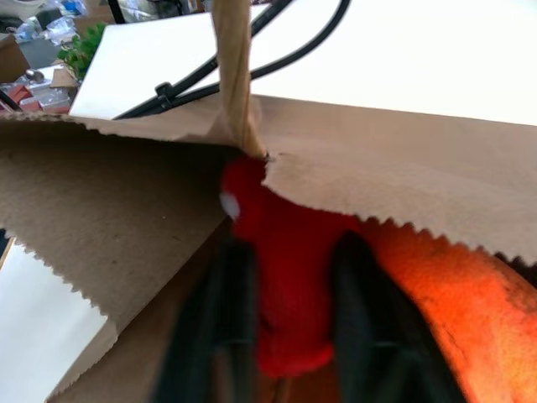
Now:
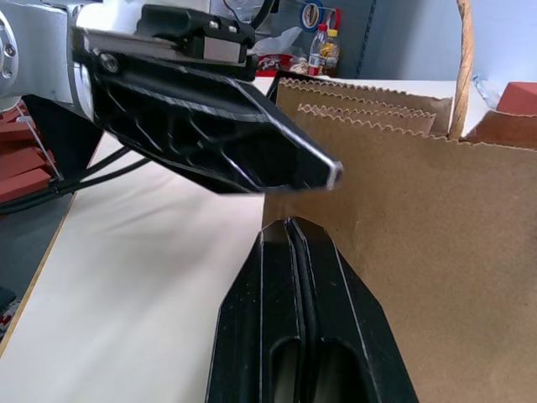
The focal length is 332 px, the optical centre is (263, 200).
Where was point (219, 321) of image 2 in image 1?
on the gripper
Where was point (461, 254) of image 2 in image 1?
out of view
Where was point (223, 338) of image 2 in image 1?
on the gripper
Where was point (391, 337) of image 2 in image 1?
on the gripper
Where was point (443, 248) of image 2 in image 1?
out of view
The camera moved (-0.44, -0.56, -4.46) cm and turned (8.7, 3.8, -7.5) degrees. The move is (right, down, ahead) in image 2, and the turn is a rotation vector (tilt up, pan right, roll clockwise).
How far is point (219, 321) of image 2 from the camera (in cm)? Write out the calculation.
Match in image 1: it moves with the camera, so can't triangulate
Depth ≈ 6.0 cm
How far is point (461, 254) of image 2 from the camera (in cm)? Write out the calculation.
Match in image 1: out of view, so can't triangulate
Depth ≈ 9.0 cm
